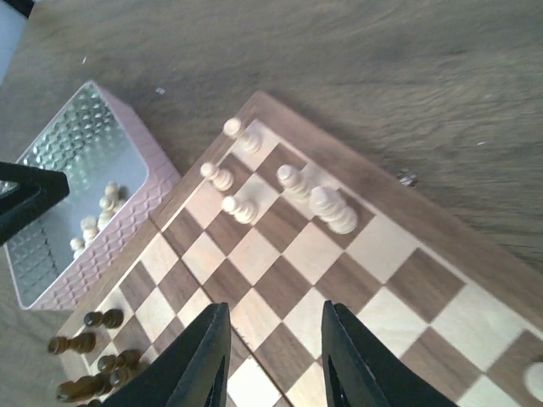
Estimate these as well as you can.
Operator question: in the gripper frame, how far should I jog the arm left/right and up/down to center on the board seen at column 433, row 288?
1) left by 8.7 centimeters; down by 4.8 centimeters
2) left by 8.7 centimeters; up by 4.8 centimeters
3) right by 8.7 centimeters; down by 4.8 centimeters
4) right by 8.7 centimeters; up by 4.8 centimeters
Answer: 3
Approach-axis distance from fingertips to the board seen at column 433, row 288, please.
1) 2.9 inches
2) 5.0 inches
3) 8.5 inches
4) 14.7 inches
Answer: 1
